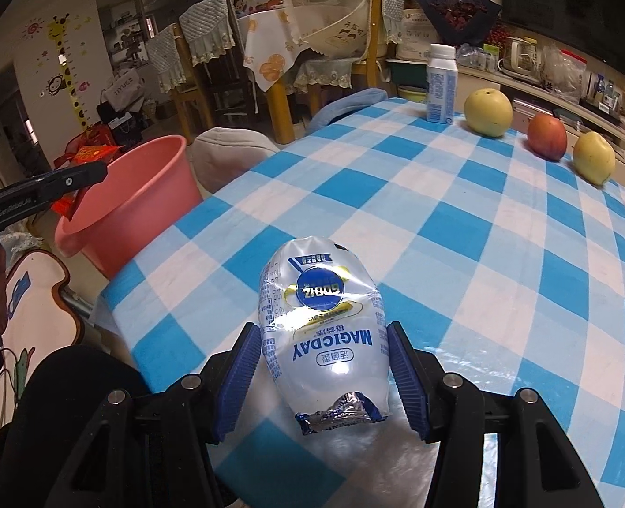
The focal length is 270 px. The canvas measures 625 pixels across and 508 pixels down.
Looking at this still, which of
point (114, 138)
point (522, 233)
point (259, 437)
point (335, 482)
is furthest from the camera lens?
point (114, 138)

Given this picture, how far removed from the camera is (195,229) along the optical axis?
251mm

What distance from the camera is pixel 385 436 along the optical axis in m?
0.11

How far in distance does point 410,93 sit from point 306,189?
1.41 meters

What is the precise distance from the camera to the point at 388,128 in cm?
36.2

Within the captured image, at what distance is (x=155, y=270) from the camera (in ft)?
0.72

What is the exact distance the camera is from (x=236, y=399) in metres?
0.08

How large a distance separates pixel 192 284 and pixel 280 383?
5.33 inches

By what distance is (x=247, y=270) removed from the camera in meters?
0.20

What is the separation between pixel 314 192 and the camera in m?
0.26

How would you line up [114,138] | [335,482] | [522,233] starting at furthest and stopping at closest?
[114,138], [522,233], [335,482]

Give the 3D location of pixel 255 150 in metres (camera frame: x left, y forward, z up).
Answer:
(0.082, 0.363, 0.148)

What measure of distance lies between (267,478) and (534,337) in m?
0.18

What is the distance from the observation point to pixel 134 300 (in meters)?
0.20

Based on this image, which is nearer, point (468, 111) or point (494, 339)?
point (494, 339)

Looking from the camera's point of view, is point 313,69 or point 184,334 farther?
point 313,69

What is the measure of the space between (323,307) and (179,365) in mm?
113

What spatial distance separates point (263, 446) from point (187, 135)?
214.4cm

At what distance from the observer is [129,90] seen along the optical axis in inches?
81.13

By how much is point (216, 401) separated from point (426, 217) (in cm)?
21.1

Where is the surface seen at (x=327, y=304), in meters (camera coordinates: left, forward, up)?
(-0.006, 0.119, -0.022)

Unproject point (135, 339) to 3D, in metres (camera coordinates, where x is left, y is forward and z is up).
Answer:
(0.140, 0.172, -0.066)

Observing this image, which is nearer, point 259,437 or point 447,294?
point 259,437
